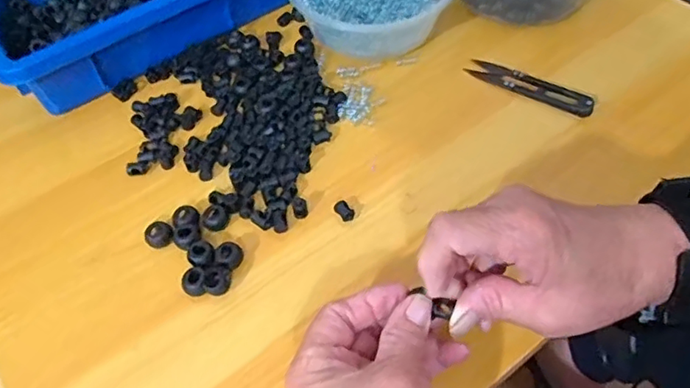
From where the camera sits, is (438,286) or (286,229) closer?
(438,286)

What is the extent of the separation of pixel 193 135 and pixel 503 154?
0.233 meters

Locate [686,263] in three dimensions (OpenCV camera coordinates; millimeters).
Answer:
(153, 31, 257)

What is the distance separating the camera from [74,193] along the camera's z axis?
41.4 cm

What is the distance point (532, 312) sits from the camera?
265mm

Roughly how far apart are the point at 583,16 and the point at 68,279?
478mm

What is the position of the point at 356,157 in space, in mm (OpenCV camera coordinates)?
(9, -27, 415)

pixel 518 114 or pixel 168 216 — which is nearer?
pixel 168 216

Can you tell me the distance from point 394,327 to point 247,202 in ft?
0.506

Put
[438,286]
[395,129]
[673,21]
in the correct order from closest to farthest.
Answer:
[438,286]
[395,129]
[673,21]

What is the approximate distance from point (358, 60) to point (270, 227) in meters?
0.179

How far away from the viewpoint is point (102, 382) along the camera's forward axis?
31.9 cm

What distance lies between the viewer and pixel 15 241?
38.9cm

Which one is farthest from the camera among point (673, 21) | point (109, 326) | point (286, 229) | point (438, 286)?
point (673, 21)

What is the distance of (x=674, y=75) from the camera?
453mm

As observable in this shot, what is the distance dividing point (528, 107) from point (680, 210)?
0.182m

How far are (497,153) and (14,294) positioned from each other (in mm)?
335

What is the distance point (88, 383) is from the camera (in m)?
0.319

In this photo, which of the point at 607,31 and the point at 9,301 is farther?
the point at 607,31

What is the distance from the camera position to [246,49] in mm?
486

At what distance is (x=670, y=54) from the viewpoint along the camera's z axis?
46.5cm

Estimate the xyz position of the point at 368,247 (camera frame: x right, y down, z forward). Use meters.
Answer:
(0.015, 0.034, 0.365)

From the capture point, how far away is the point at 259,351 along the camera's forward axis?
1.080 ft
